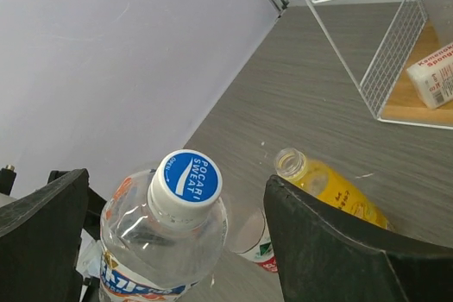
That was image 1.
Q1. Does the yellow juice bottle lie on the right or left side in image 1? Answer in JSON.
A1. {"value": "right"}

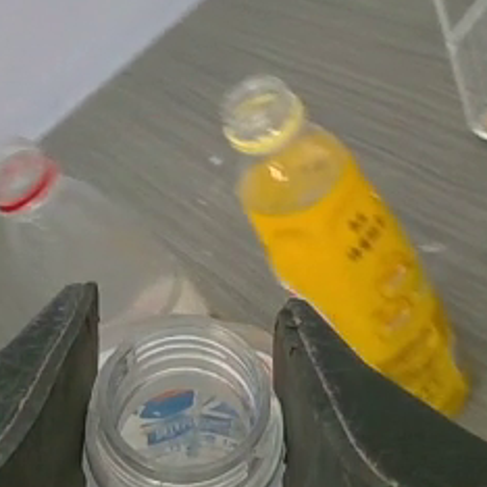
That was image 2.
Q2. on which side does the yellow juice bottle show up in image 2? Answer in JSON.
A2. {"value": "right"}

